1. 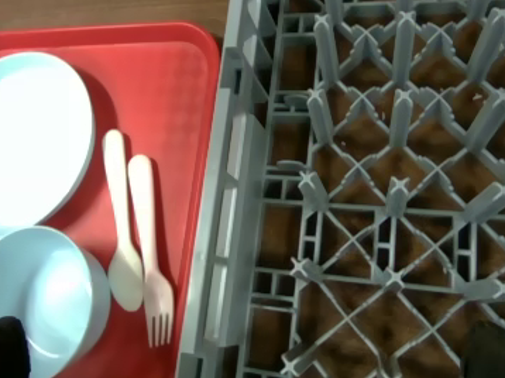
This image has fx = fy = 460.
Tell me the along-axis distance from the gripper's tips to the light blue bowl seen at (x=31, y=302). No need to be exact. about 24 cm
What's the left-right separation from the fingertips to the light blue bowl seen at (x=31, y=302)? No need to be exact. 19 cm left
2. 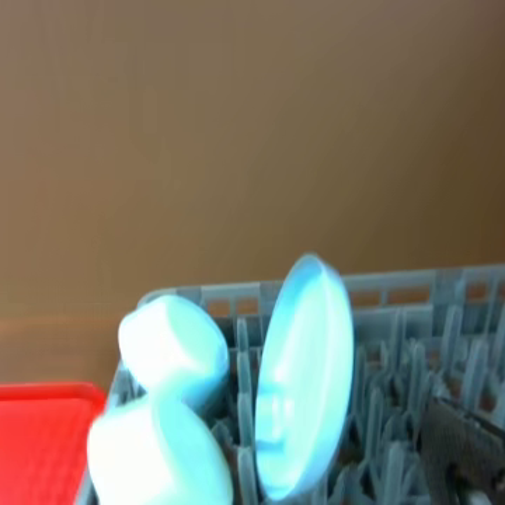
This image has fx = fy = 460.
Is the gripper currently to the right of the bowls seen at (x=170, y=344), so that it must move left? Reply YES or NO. YES
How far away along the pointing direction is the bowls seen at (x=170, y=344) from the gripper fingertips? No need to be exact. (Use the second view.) about 27 cm
